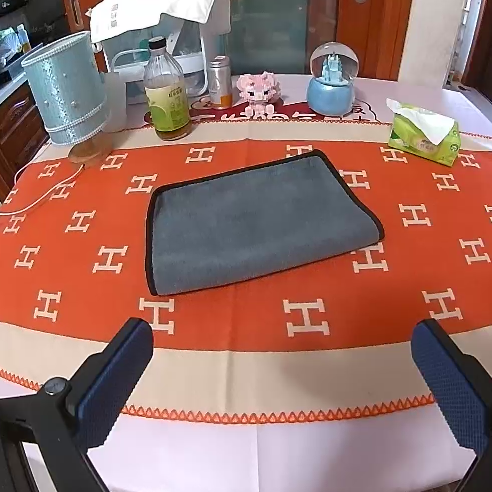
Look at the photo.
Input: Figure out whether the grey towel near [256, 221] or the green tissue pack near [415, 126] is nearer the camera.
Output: the grey towel
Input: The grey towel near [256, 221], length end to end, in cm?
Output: 29.7 cm
